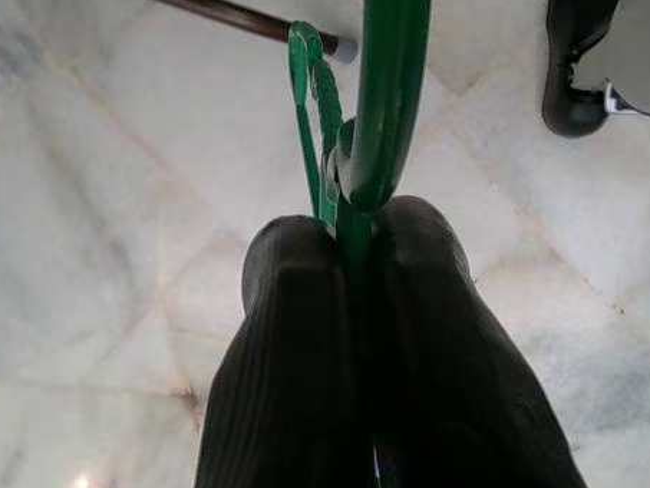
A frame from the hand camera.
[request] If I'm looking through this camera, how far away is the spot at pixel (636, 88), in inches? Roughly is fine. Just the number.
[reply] 15
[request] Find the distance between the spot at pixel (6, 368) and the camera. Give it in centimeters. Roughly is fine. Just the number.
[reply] 85
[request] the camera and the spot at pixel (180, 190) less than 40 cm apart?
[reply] nope
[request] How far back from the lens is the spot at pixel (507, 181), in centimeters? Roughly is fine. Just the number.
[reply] 61
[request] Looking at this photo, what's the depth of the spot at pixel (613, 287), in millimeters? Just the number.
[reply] 626
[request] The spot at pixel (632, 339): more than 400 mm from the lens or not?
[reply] yep
